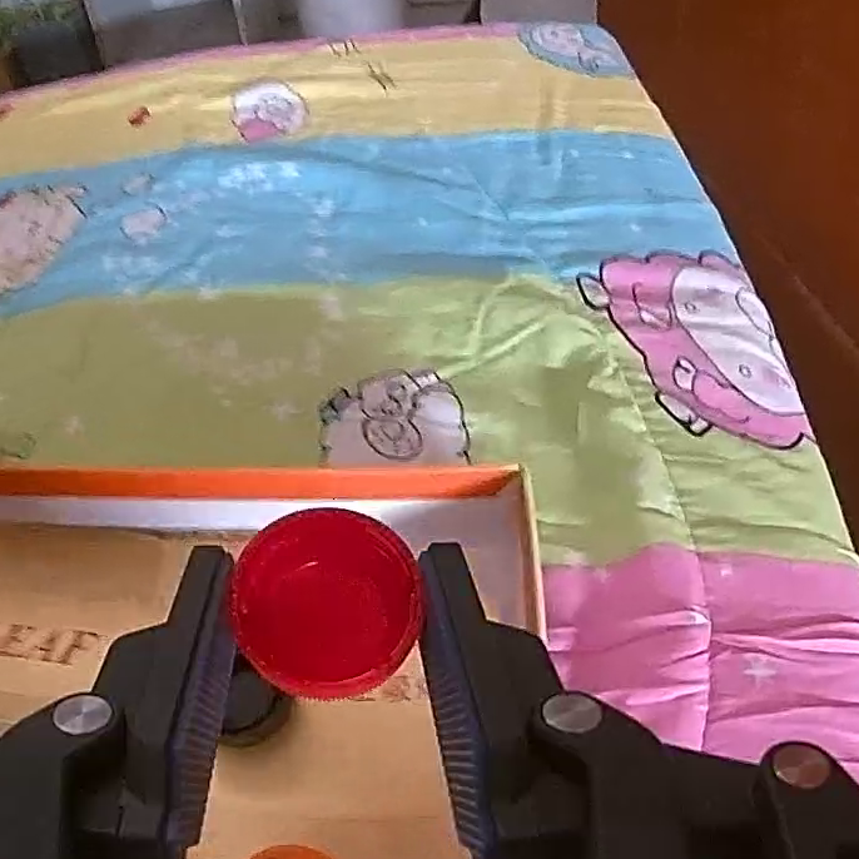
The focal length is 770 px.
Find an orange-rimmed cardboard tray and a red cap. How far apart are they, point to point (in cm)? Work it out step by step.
Orange-rimmed cardboard tray: pixel (35, 565), depth ≈ 23.6 cm
Red cap: pixel (327, 587), depth ≈ 11.7 cm
Offset in the image plane ≈ 10.2 cm
Depth offset = 23.6 - 11.7 = 11.9 cm
Total distance = √(offset in the image plane² + depth offset²) = √(10.2² + 11.9²) = 15.7 cm
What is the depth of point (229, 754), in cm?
18.6
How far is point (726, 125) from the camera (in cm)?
64.7
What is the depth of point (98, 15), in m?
1.51
